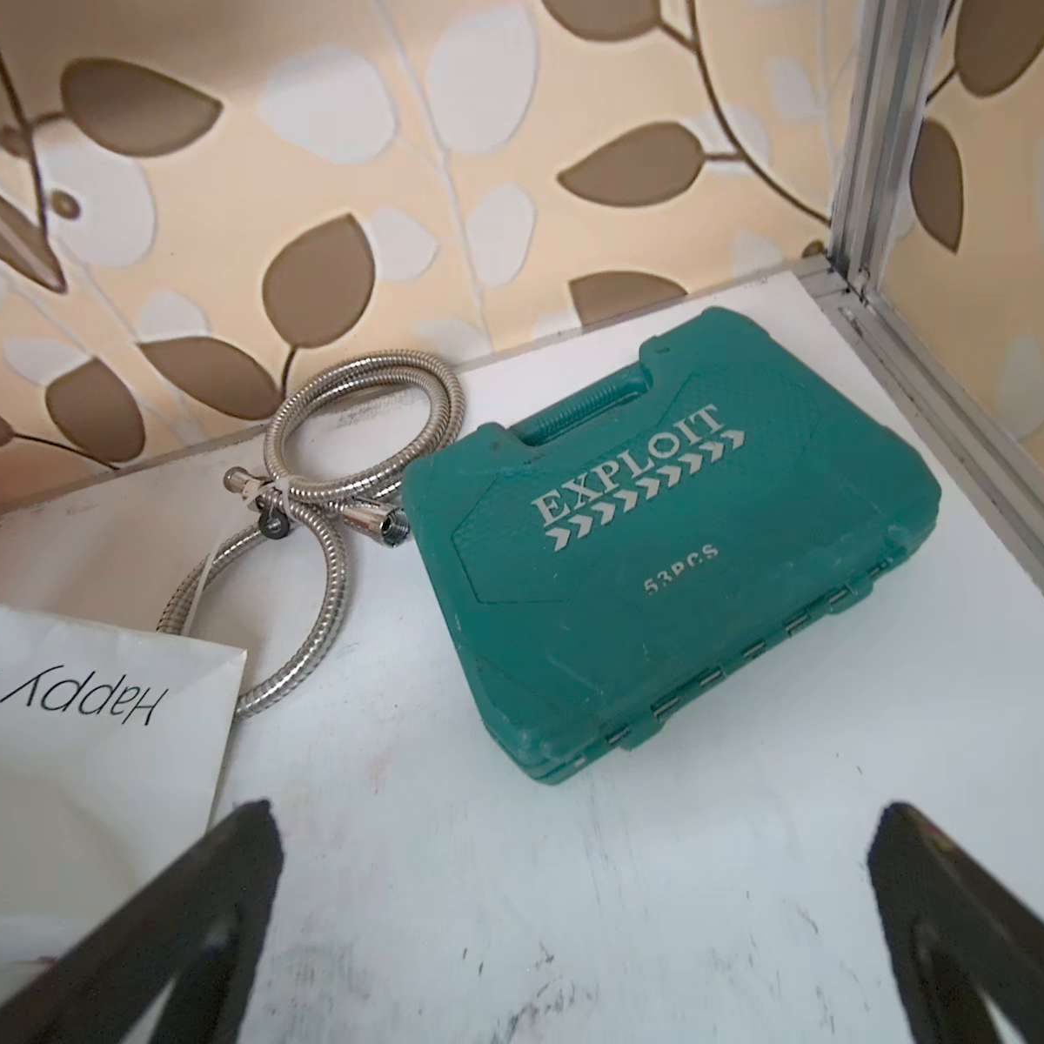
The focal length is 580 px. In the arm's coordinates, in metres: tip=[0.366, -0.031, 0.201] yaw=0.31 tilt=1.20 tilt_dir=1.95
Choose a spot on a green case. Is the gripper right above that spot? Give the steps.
Green case: at (643, 531)
Spot straight below the gripper: (664, 978)
Error right in the picture ≈ 0.010 m, after correcting for the viewing angle (in raw pixels, the point is left of the landing spot)
Error up in the picture ≈ 0.165 m
Picture right, in the arm's axes = (cos(yaw), sin(yaw)) = (cos(0.31), sin(0.31)) = (0.952, 0.305)
Picture up, in the arm's axes = (-sin(yaw), cos(yaw)) = (-0.305, 0.952)
Move = error right * picture right + error up * picture up = 0.010 * (0.952, 0.305) + 0.165 * (-0.305, 0.952) = (-0.041, 0.160) m
Goal = tip + move = (0.366, -0.031) + (-0.041, 0.160) = (0.325, 0.129) m
Length of the move = sqrt((-0.041)^2 + 0.160^2) = 0.165 m
Lined up (within 0.02 m)? 0.165 >= 0.02, so no
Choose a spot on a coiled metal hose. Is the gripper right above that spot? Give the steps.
Coiled metal hose: at (359, 498)
Spot straight below the gripper: (664, 978)
Error right in the picture ≈ -0.179 m
Error up in the picture ≈ 0.242 m
Picture right, in the arm's axes = (cos(yaw), sin(yaw)) = (cos(0.31), sin(0.31)) = (0.952, 0.305)
Picture up, in the arm's axes = (-sin(yaw), cos(yaw)) = (-0.305, 0.952)
Move = error right * picture right + error up * picture up = -0.179 * (0.952, 0.305) + 0.242 * (-0.305, 0.952) = (-0.244, 0.176) m
Goal = tip + move = (0.366, -0.031) + (-0.244, 0.176) = (0.122, 0.145) m
Length of the move = sqrt((-0.244)^2 + 0.176^2) = 0.301 m
Lined up (within 0.02 m)? 0.301 >= 0.02, so no
